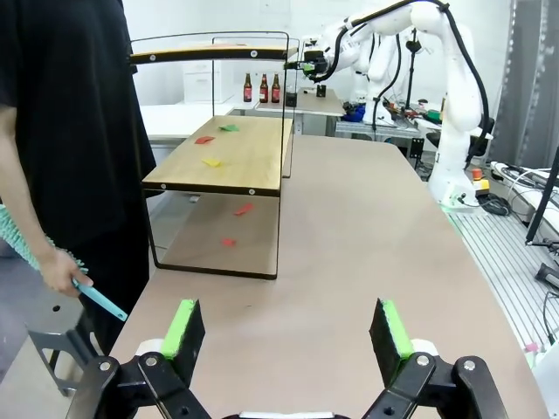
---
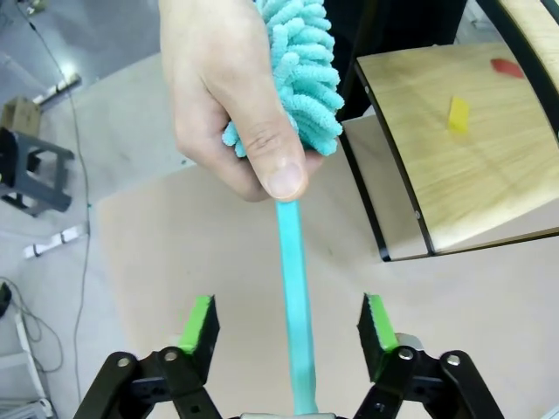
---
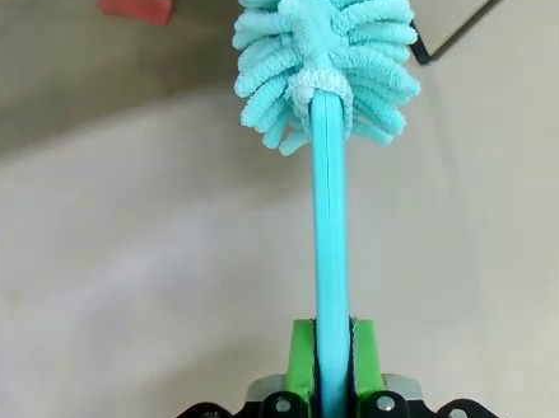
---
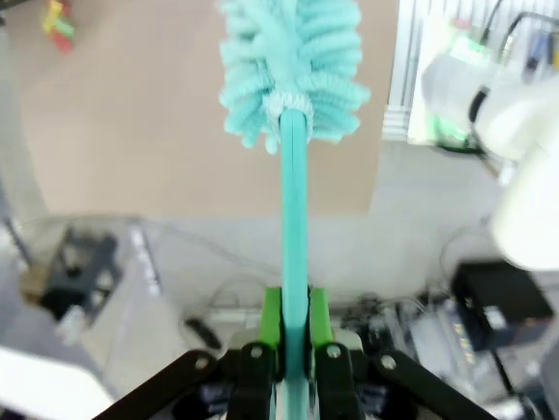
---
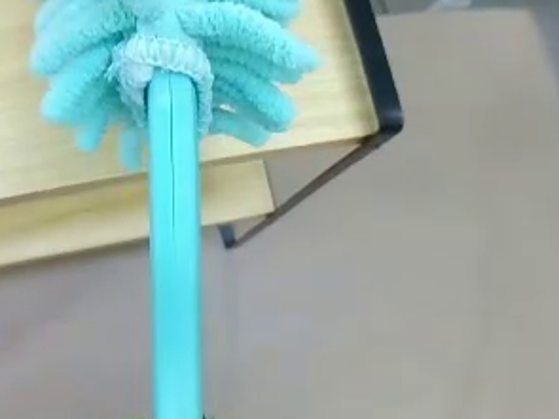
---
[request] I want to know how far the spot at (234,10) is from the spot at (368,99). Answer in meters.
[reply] The distance is about 0.17 m.
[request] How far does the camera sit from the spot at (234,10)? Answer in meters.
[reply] It's roughly 0.13 m from the lens.
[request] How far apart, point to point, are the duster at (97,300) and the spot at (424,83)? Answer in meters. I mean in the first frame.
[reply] Approximately 3.54 m.
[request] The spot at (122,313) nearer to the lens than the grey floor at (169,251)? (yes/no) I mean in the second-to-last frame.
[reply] no
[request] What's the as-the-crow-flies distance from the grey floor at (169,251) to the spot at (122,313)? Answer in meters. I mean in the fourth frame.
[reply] Close to 0.70 m.
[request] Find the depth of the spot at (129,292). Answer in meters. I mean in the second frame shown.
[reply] Its depth is about 0.41 m.
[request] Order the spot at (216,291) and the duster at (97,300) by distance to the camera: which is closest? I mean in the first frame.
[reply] Looks like the spot at (216,291).
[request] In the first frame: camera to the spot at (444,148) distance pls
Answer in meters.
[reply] It's 0.99 m away.
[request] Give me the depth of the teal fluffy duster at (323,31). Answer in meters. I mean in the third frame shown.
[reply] It's about 0.13 m away.
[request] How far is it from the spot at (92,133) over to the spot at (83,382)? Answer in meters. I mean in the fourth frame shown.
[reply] Straight line: 0.92 m.
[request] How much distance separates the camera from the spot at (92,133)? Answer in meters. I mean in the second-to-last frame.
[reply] About 0.50 m from the camera.
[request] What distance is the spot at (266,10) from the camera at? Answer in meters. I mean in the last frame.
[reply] 0.14 m or so.
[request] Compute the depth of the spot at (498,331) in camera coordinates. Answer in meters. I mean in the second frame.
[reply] 0.38 m from the camera.
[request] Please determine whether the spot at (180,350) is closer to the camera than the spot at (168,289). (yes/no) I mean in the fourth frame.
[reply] no
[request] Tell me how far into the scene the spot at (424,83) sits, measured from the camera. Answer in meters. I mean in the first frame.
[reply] Its depth is about 3.04 m.
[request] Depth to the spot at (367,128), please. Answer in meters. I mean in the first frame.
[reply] 2.06 m or so.
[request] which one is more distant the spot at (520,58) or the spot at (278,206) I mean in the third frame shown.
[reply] My answer is the spot at (520,58).
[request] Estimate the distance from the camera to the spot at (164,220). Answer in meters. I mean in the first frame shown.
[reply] The spot at (164,220) sits about 2.20 m away.
